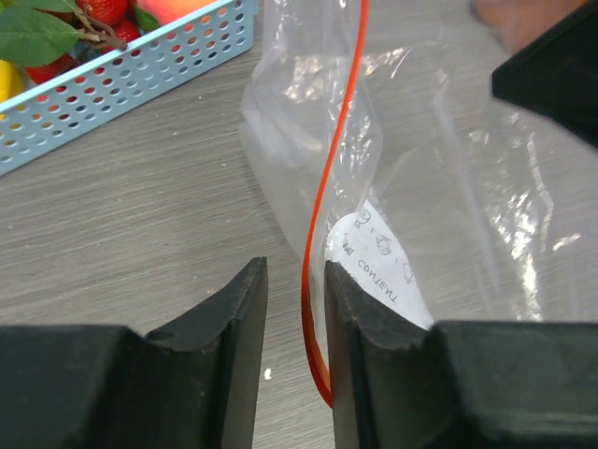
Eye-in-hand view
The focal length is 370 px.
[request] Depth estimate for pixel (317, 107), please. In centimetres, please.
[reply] 34.9 centimeters.
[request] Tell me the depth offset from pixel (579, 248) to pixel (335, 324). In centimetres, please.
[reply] -26.2 centimeters.
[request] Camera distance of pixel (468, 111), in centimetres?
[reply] 37.0 centimeters.
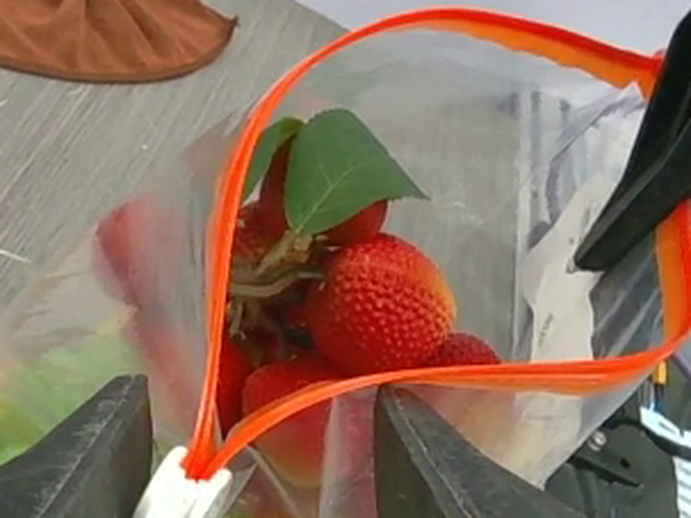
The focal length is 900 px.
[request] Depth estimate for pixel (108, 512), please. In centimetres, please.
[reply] 10.8 centimeters.
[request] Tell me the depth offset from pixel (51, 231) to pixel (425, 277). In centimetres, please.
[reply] -19.7 centimeters.
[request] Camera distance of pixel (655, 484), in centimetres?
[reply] 50.2 centimeters.
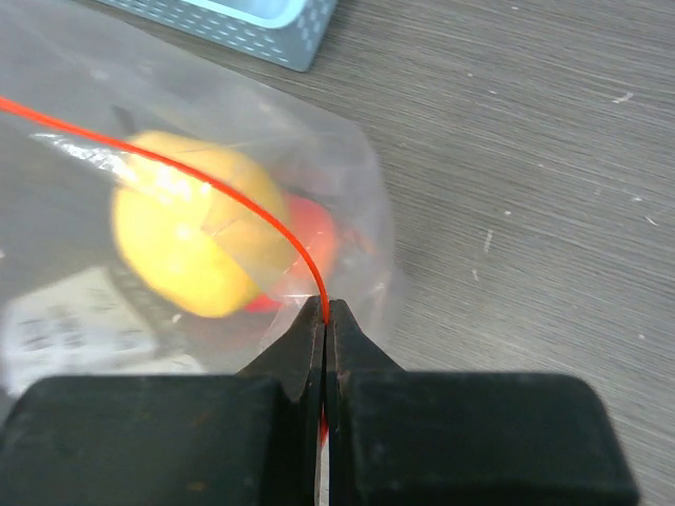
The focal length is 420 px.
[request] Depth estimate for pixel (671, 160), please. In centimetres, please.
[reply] 28.5 centimeters.
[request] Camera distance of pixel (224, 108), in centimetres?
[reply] 33.2 centimeters.
